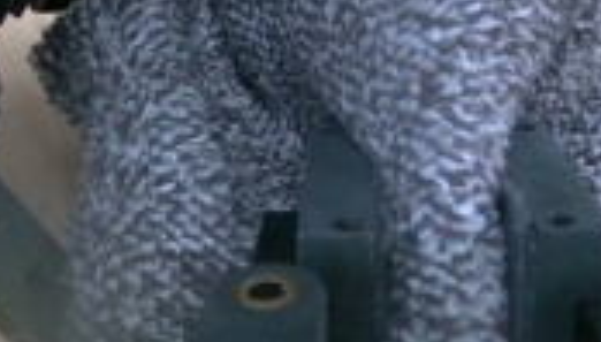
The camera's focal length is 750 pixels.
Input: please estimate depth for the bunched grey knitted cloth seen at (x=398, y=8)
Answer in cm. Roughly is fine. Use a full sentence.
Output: The estimated depth of the bunched grey knitted cloth seen at (x=398, y=8) from the camera is 8 cm.
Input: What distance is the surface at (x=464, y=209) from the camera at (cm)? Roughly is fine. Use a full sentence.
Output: From the lens, the surface at (x=464, y=209) is about 7 cm away.
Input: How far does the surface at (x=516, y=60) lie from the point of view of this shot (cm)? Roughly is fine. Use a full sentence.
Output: The distance between the lens and the surface at (x=516, y=60) is 8 cm.
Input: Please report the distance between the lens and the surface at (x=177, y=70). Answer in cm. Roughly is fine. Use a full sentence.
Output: The estimated depth of the surface at (x=177, y=70) from the camera is 9 cm.
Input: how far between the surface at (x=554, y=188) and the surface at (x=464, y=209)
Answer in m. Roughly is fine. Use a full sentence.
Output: The real-world distance between the surface at (x=554, y=188) and the surface at (x=464, y=209) is approximately 0.01 m.
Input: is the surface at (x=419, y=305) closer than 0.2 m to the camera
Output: Yes.
